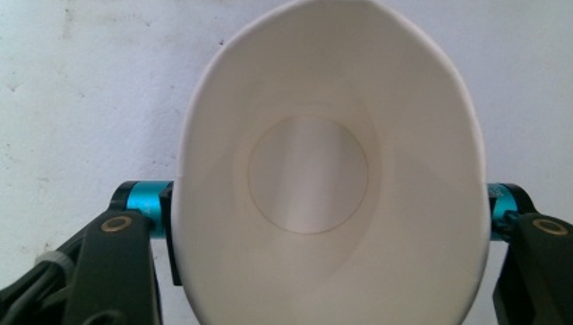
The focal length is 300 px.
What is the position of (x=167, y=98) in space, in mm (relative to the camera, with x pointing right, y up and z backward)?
(-57, 31, -144)

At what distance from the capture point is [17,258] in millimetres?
149

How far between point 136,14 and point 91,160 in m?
0.074

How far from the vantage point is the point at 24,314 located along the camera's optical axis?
0.055 m

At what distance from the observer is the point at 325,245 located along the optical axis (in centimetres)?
11.0

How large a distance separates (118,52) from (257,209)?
10.5cm

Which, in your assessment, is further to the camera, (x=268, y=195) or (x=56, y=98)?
(x=56, y=98)

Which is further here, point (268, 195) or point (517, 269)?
point (268, 195)

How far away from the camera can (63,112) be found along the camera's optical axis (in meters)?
0.148

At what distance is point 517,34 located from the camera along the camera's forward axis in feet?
0.441

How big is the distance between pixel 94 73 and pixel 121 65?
0.014 m

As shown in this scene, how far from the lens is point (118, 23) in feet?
0.479

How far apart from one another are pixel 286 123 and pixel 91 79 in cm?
10.3

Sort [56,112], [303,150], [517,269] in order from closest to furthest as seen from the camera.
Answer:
1. [517,269]
2. [303,150]
3. [56,112]

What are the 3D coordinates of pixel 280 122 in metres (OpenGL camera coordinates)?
(-0.002, 0.015, -0.116)

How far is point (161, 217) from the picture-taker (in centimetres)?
7.9

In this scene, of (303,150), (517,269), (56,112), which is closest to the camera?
(517,269)

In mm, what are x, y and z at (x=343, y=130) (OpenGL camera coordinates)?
(22, 12, -117)

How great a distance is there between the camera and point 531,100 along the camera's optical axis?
0.439 feet

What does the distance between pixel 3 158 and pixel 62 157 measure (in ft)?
0.102

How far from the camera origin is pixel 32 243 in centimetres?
14.8

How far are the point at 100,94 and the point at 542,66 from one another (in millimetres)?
205

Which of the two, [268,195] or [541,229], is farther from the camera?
[268,195]
